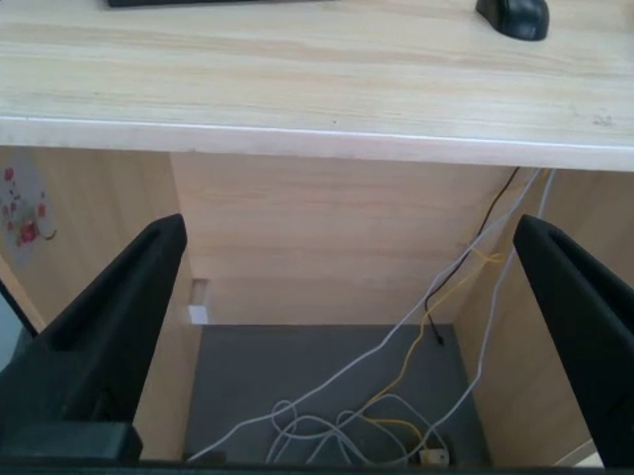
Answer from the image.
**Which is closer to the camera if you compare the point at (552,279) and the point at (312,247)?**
The point at (552,279).

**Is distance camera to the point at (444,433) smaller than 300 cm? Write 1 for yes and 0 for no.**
1

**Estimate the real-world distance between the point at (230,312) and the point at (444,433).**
Approximately 65.2 cm.

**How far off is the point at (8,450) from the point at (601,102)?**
Approximately 37.8 cm.

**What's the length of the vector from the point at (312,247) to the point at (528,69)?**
Approximately 75.8 cm.

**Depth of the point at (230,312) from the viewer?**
Approximately 123.0 cm.

